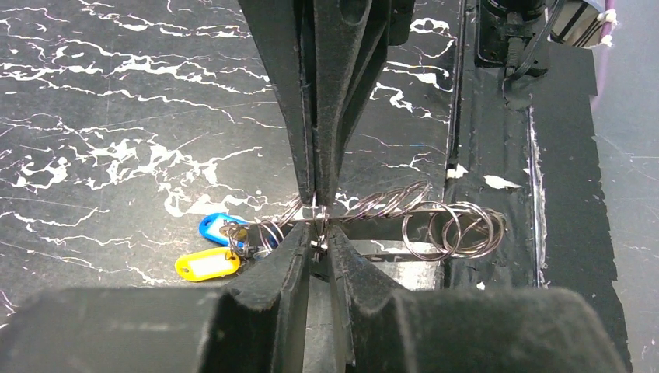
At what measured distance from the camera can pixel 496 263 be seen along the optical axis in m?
0.248

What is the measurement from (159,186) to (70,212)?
0.232 feet

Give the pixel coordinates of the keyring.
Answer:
[381,206]

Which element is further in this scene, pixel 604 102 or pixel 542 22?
pixel 542 22

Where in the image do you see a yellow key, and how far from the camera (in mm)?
[206, 266], 239 mm

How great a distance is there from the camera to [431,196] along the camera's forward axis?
0.887 feet

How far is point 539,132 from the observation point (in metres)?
0.296

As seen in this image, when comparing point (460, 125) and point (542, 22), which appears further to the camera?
point (542, 22)

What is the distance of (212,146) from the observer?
0.291 metres

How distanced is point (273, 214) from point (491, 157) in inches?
7.56

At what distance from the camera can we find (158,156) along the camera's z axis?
286 millimetres

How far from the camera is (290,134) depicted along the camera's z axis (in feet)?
0.417

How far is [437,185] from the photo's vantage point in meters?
0.274

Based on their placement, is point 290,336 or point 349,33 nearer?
point 290,336

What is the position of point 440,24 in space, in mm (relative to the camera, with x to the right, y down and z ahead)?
(127, -179, 361)

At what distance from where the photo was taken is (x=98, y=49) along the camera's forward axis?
0.345 m

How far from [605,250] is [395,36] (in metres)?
0.234

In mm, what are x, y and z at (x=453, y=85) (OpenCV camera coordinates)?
(126, -100, 323)

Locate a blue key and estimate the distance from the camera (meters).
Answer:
(214, 227), 0.253 meters

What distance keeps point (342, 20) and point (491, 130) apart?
0.247 meters
